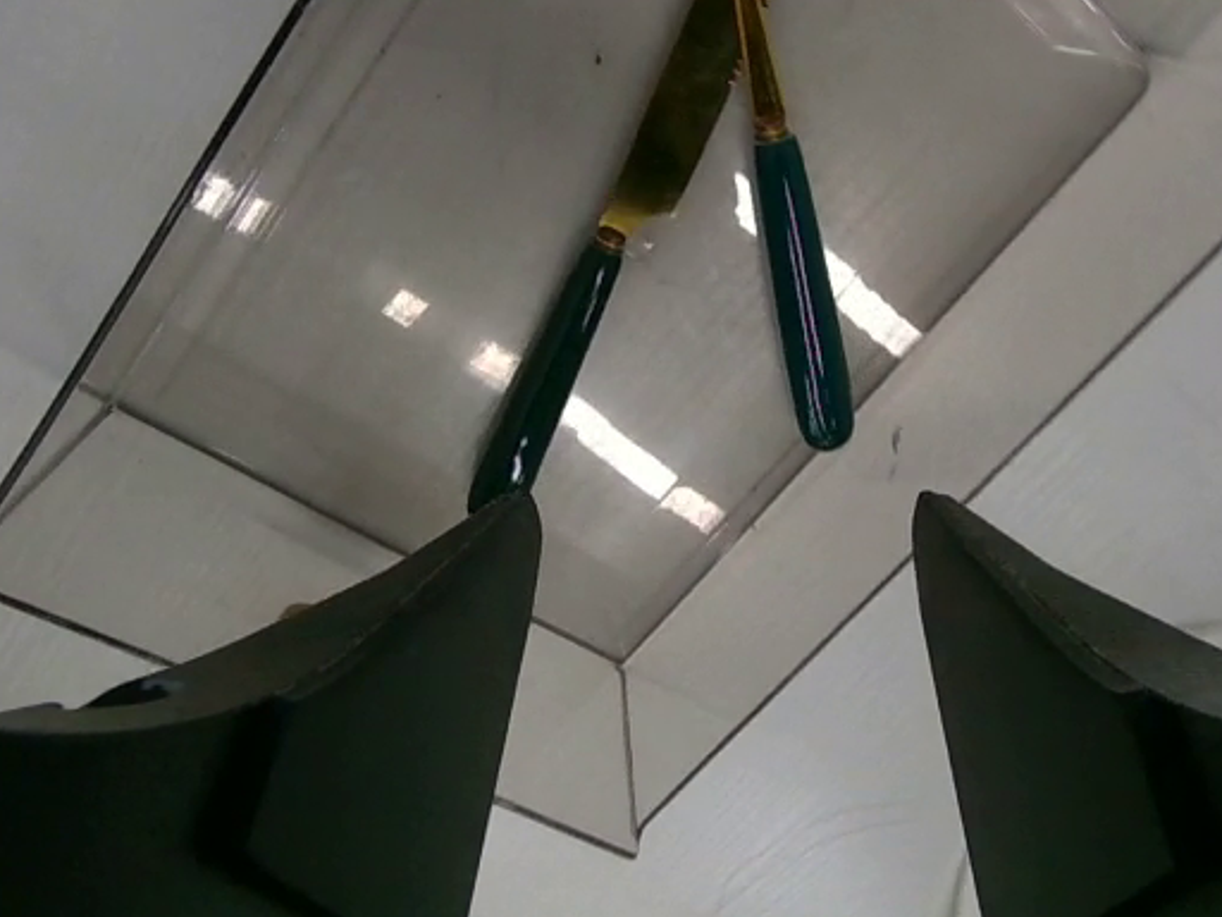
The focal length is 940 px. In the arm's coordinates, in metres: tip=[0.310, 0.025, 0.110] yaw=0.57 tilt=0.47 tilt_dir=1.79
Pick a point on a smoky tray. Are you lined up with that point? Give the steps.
Smoky tray: at (1158, 103)
Spot straight below the gripper: (660, 305)
Offset right in the picture ≈ 0.126 m
Offset up in the picture ≈ 0.047 m
Picture right, in the arm's axes = (cos(yaw), sin(yaw)) = (cos(0.57), sin(0.57)) = (0.842, 0.540)
Picture up, in the arm's axes = (-sin(yaw), cos(yaw)) = (-0.540, 0.842)
Move = offset right · picture right + offset up · picture up = 0.126 · (0.842, 0.540) + 0.047 · (-0.540, 0.842) = (0.081, 0.108) m
Goal = tip + move = (0.310, 0.025) + (0.081, 0.108) = (0.391, 0.133) m
Distance to move = √(0.081² + 0.108²) = 0.135 m
Lined up (within 0.02 m)? 0.135 ≥ 0.02, so no
